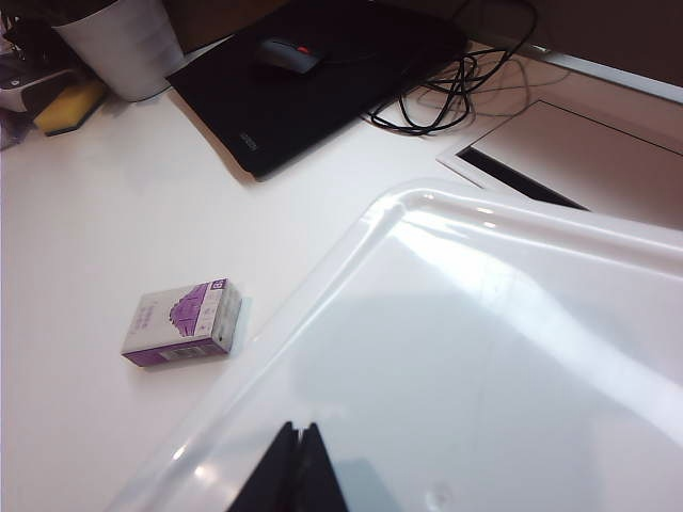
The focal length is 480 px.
**Question:** Please determine whether the mouse at (x=289, y=53) is closer to the camera than pixel (x=591, y=268). (Y/N)
**Answer:** N.

**Question:** Is the black mat at (x=319, y=75) less than 280 millimeters away from where the picture was taken? (Y/N)
**Answer:** N.

**Question:** How far into the scene is pixel (x=127, y=45), counting from the camera? Use mm.
**Answer:** 682 millimeters.

**Question:** Need depth of pixel (x=194, y=169) from the camera. Use mm.
**Answer:** 550 millimeters.

**Question:** How far is pixel (x=225, y=81) from where the picture was taken? Use mm.
**Answer:** 624 millimeters.

